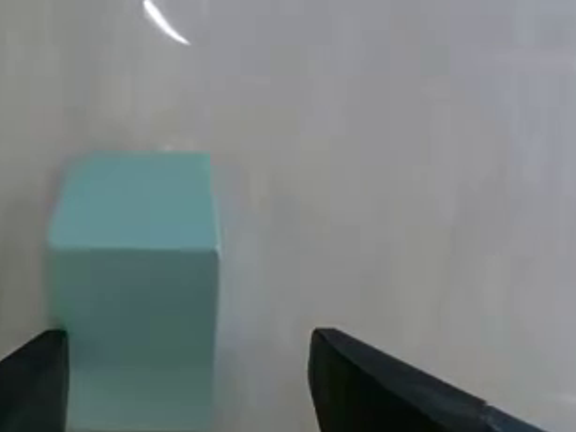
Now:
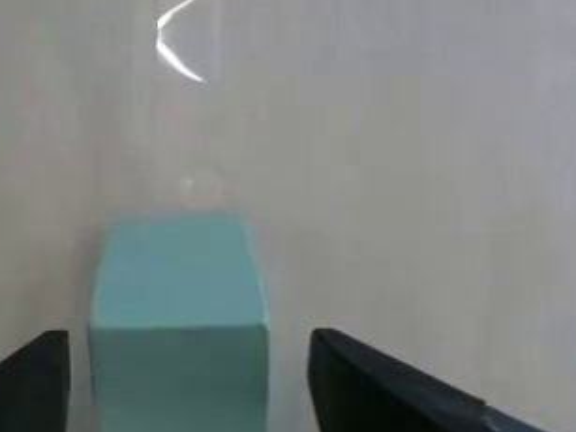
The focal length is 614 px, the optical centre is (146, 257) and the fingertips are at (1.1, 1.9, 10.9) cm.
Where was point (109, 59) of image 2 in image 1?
[93, 10]
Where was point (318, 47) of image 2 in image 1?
[300, 14]
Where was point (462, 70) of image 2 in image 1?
[439, 48]
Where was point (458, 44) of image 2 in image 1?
[437, 22]
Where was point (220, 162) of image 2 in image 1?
[190, 112]
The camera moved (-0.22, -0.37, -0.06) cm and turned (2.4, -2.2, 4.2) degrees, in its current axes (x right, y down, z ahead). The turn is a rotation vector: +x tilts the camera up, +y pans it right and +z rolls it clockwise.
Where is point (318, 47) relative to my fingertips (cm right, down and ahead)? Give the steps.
Same point in image 1: (300, 14)
Lens distortion: small
Without the rotation = (300, 14) rotated by (-2.4, 2.2, -4.2) degrees = (305, 30)
Shift in y = 30 - 47 = -17 px
Pixels from centre = 30 - 257 = -227 px
Depth = (focal length × move down - pixels from centre × move ahead) / shift = (614 × (-0.37) - (-227) × (-0.06)) / (-17) = (-227.18 - 13.62) / (-17) = -240.8 / (-17) = 14.2 cm
Right of the camera = (x - centre x) × depth / focal length = (318 - 146) × 14.2 / 614 = 4.0 cm
Down from the camera = (y - centre y) × depth / focal length = (47 - 257) × 14.2 / 614 = -4.9 cm
Offset = (right, down, depth) - fingertips = (4.0, -4.9, 14.2) - (1.1, 1.9, 10.9) = (2.9, -6.8, 3.3) cm
If I closed now, would that point be between the fingertips? no
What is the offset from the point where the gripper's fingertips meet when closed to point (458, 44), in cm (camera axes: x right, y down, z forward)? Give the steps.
Same point in image 1: (437, 22)
Lens distortion: small
Without the rotation = (437, 22) rotated by (-2.4, 2.2, -4.2) degrees = (444, 26)
Shift in y = 26 - 44 = -18 px
Pixels from centre = 26 - 257 = -231 px
Depth = (focal length × move down - pixels from centre × move ahead) / shift = (614 × (-0.37) - (-231) × (-0.06)) / (-18) = (-227.18 - 13.86) / (-18) = -241.04 / (-18) = 13.4 cm
Right of the camera = (x - centre x) × depth / focal length = (458 - 146) × 13.4 / 614 = 6.8 cm
Down from the camera = (y - centre y) × depth / focal length = (44 - 257) × 13.4 / 614 = -4.6 cm
Offset = (right, down, depth) - fingertips = (6.8, -4.6, 13.4) - (1.1, 1.9, 10.9) = (5.7, -6.5, 2.5) cm
If I closed now, would that point be between the fingertips? no
